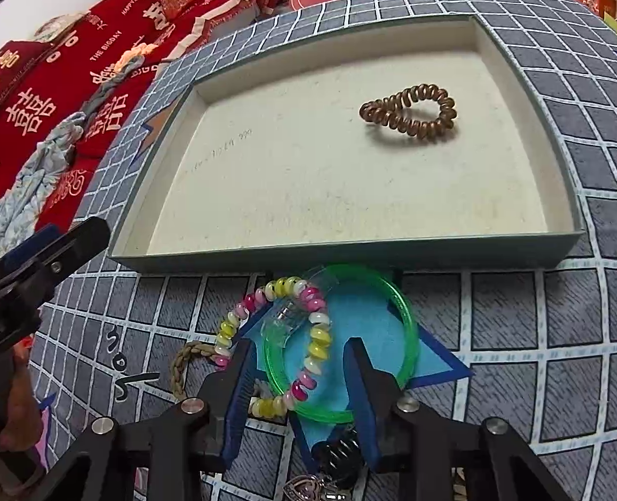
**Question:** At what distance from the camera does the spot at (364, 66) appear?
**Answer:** 22.7 cm

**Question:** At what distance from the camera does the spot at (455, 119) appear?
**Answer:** 17.0 cm

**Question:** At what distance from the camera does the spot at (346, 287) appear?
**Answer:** 15.4 cm

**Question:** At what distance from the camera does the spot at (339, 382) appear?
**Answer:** 13.4 cm

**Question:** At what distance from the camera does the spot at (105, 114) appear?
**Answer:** 88.9 cm

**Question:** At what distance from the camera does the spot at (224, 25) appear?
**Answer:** 130.7 cm

